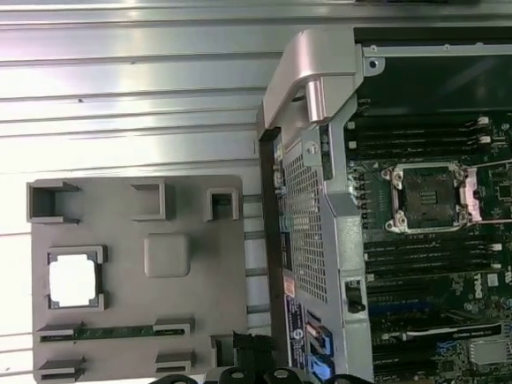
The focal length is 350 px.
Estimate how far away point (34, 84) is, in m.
0.37
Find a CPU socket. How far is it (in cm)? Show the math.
Location: (428, 190)
Edges: (392, 200), (465, 195)
Size in the image = sqrt((465 - 392)^2 + (200 - 195)^2) = 73 px
Real size: about 8.1 cm
Depth = focal length * real size / size in the image = 350 * 8.1 / 73 = 38.8 cm
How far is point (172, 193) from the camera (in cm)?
36.6
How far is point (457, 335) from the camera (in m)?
0.30
